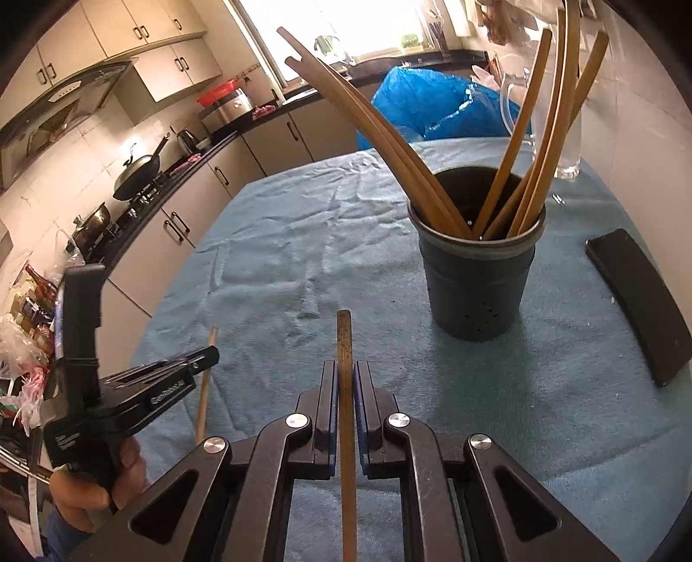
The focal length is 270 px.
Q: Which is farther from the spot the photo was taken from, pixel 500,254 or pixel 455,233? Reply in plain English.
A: That's pixel 455,233.
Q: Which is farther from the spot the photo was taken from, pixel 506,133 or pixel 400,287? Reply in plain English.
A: That's pixel 506,133.
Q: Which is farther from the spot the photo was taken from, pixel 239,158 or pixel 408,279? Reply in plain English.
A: That's pixel 239,158.
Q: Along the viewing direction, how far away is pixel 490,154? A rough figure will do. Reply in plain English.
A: Close to 32 centimeters.
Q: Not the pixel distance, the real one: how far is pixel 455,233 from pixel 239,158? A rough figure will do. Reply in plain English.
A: 159 centimeters or so.
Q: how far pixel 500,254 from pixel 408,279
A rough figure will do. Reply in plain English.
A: Looks like 13 centimeters.
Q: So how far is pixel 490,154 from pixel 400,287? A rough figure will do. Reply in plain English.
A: roughly 29 centimeters
